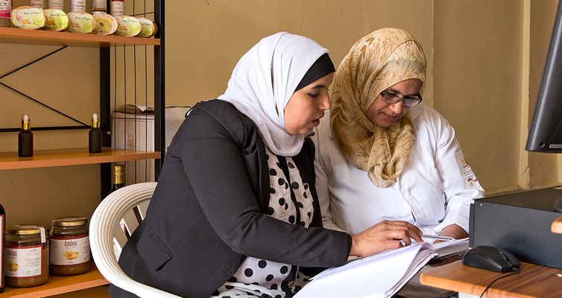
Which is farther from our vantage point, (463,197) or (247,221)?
(463,197)

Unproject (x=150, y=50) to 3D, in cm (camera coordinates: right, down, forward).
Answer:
(-57, -44, 221)

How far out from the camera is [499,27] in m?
4.22

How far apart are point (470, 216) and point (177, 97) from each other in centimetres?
159

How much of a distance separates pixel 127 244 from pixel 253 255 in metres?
0.42

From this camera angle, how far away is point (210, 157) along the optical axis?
1133mm

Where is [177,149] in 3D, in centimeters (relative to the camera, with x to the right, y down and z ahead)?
(-26, 0, 123)

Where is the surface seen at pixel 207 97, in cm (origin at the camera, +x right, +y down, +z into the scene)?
(-35, -25, 240)

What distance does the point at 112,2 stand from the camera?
1.85m

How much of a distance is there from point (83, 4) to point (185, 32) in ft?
1.85

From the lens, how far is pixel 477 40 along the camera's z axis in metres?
3.98

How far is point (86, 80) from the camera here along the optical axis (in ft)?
6.75

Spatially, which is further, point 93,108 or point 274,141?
point 93,108

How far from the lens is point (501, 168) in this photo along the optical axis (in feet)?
14.1

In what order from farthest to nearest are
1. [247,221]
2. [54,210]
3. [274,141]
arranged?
[54,210] → [274,141] → [247,221]

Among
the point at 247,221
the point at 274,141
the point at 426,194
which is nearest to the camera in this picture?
the point at 247,221

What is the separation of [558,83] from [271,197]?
0.69 m

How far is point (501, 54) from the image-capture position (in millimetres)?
4281

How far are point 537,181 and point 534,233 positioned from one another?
4.24 metres

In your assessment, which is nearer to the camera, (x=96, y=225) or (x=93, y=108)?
(x=96, y=225)

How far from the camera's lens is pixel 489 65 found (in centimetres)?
416

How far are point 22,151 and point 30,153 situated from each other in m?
0.03

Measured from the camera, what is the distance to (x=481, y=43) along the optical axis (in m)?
4.04
